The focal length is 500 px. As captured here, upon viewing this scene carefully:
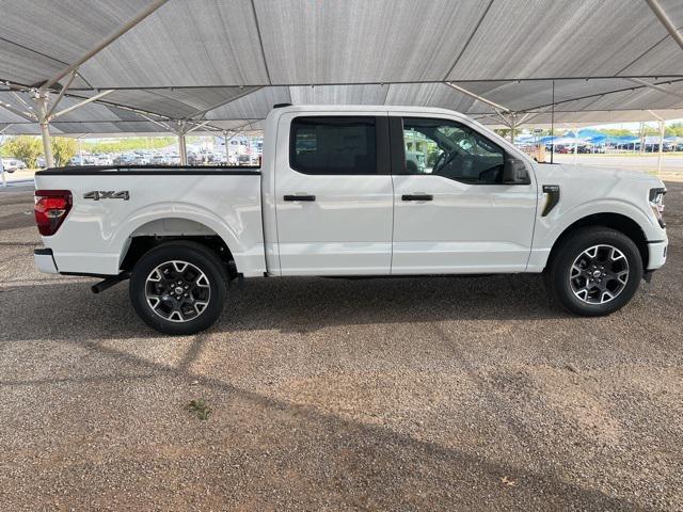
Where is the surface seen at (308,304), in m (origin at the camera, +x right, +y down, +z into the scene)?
(-0.36, 0.53, 5.43)

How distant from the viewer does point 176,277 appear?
14.8ft

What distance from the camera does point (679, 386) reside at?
348cm

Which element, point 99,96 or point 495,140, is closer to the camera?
point 495,140

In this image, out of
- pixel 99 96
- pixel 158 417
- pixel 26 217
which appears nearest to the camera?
pixel 158 417

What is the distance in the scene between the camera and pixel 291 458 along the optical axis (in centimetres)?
274

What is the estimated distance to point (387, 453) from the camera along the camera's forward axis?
2770mm

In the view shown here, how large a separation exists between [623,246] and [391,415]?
298 cm

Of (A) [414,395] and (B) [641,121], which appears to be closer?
(A) [414,395]

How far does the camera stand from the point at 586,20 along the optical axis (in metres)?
8.41

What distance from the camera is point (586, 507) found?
7.66ft

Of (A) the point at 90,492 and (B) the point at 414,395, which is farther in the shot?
(B) the point at 414,395

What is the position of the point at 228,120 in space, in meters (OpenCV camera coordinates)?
(-4.76, -5.76, 21.08)

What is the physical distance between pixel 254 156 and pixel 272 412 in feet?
134

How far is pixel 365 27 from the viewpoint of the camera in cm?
868

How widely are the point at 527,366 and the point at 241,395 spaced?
7.12 feet

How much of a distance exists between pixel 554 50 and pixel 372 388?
8.62 metres

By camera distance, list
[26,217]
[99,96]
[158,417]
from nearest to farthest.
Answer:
[158,417] → [99,96] → [26,217]

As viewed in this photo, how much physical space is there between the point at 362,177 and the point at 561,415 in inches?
95.6

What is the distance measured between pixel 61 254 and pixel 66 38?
5523 mm

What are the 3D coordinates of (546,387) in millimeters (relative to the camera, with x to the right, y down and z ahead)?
(1444, 927, 3502)

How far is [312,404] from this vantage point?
130 inches

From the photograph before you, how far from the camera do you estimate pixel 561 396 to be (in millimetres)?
3379
